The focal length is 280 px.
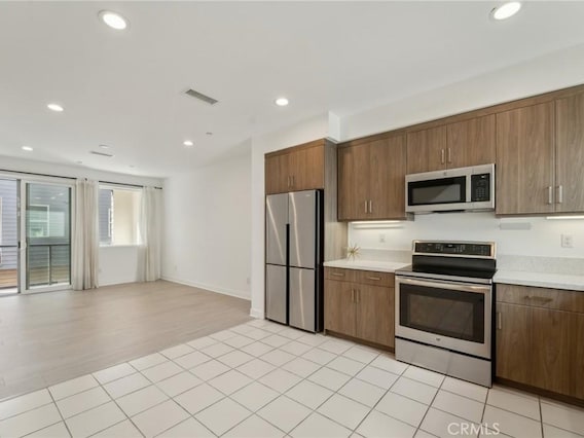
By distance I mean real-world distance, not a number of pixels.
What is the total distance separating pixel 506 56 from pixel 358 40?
1.32m

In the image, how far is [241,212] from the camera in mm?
5428

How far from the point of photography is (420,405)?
7.01 ft

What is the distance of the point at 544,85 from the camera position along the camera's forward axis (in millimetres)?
2429

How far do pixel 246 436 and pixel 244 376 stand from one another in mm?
726

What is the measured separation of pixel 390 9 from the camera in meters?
1.83

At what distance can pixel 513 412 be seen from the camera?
2.07 metres

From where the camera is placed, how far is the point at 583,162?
226cm

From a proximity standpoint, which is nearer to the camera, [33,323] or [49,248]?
[33,323]

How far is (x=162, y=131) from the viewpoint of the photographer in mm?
3923

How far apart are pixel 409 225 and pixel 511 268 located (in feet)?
3.25

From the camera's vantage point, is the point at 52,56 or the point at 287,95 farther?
the point at 287,95

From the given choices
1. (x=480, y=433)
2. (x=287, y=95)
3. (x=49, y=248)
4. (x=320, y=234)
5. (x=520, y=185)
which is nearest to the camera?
(x=480, y=433)

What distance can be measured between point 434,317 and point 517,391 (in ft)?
2.47

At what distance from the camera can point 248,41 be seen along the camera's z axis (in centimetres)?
208

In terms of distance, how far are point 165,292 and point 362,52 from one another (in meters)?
5.62

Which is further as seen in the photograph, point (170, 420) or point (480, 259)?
point (480, 259)

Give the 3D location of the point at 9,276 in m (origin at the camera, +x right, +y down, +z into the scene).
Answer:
(-5.89, 1.19, 5.62)

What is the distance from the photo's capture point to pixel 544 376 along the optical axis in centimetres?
219

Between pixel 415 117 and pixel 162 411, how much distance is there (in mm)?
3534

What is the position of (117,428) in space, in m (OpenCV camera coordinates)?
(-1.16, 1.39, 1.83)

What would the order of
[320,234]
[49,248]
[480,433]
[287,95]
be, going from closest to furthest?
[480,433] → [287,95] → [320,234] → [49,248]

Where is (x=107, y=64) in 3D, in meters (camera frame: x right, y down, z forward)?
(-1.54, -1.29, 2.28)
